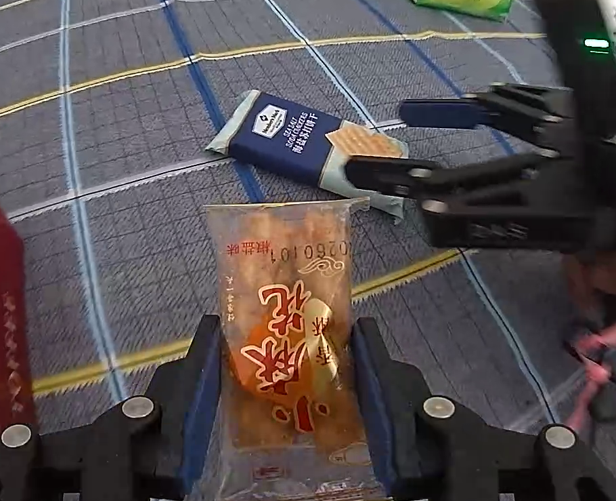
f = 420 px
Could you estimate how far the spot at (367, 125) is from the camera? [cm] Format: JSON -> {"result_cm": 29.0}
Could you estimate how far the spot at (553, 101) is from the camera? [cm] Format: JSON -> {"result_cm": 19.8}
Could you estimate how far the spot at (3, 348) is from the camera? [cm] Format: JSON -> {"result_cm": 14.6}
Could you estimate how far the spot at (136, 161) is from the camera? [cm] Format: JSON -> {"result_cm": 24.5}
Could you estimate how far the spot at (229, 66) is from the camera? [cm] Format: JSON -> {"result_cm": 30.2}
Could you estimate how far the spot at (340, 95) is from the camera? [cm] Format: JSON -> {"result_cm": 30.3}
